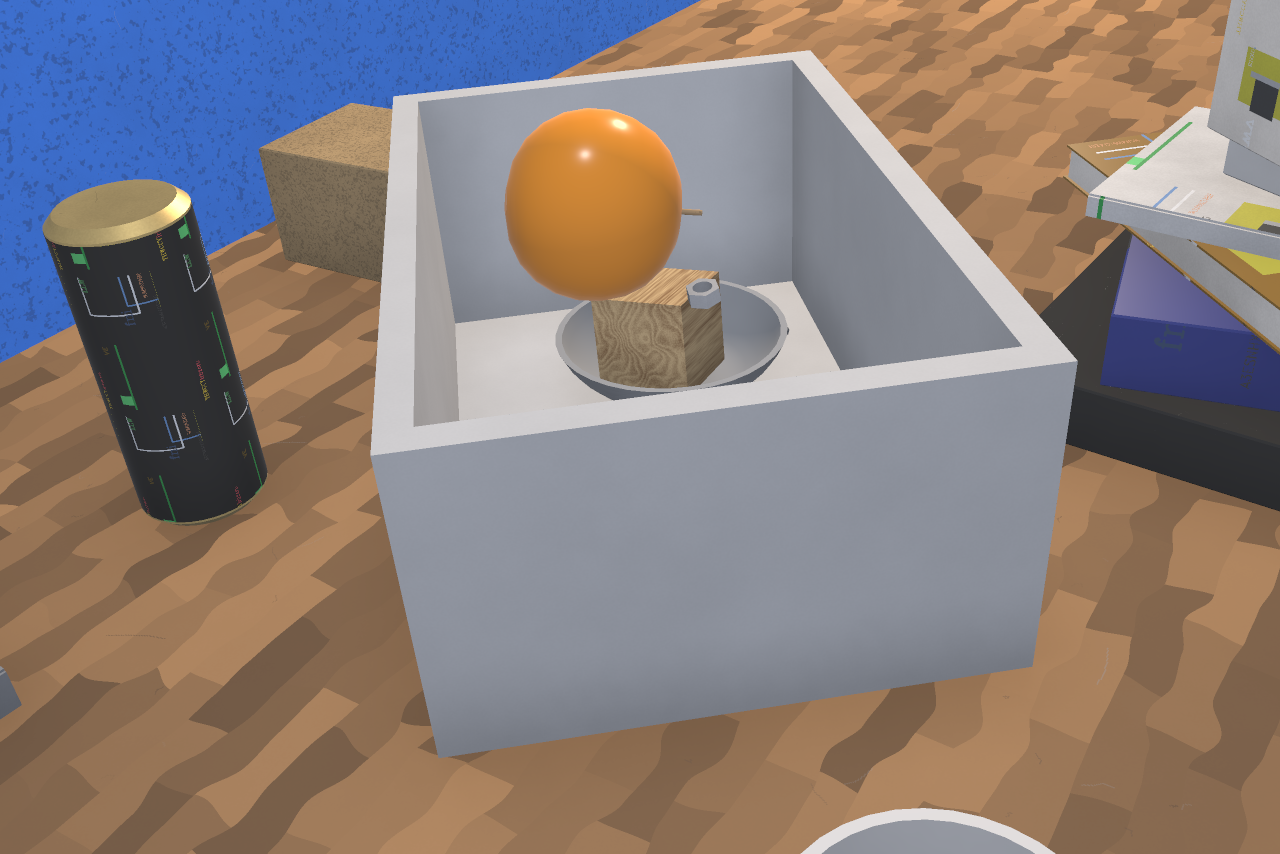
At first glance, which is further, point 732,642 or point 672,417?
point 732,642

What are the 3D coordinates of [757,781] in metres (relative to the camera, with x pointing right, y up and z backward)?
(0.037, -0.110, -0.392)

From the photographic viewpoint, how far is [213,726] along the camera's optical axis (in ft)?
1.40

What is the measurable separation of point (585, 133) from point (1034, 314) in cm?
20.0

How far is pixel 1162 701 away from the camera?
40.8 centimetres

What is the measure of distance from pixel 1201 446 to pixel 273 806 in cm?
36.4

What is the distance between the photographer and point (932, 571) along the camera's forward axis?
394 millimetres

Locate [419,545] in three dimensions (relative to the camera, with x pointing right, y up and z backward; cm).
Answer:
(-6.3, -3.4, -36.0)

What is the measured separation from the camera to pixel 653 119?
602 mm

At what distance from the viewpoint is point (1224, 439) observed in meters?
0.48

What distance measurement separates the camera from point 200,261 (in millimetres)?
477

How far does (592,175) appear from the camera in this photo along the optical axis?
49.0 centimetres

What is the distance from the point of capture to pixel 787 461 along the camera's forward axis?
14.28 inches

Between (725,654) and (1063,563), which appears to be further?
(1063,563)

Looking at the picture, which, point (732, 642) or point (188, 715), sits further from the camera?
point (188, 715)

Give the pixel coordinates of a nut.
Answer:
(703, 293)

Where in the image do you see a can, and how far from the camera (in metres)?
(158, 347), 0.472 metres

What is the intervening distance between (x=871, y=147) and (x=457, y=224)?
0.709ft

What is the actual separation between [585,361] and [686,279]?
0.206 ft
